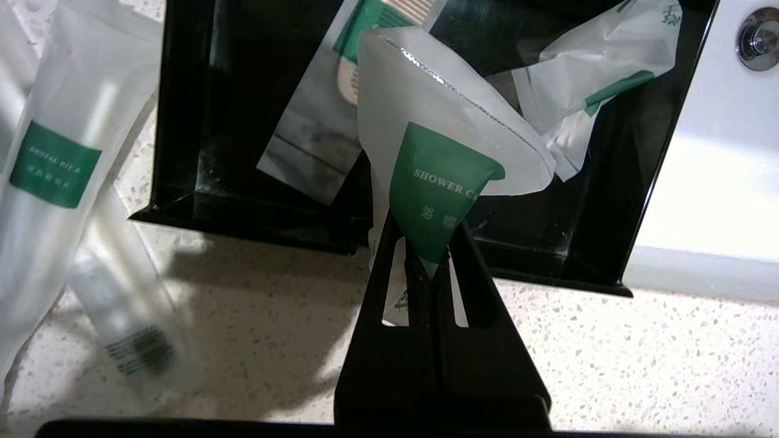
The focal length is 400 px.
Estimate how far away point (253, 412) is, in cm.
22.0
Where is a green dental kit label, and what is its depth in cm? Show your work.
Location: (58, 164)
Opposite edges: (39, 198), (66, 137)
Size in the image = sqrt((66 - 39)^2 + (198 - 137)^2) = 67 px
Real size ≈ 2.8 cm
Depth = focal length * real size / size in the image = 400 * 2.8 / 67 = 16.7 cm
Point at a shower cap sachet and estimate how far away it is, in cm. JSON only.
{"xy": [447, 152], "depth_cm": 9.5}
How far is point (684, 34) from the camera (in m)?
0.17
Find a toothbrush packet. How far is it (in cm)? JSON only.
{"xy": [322, 122], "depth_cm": 18.3}
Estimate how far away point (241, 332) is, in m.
0.21
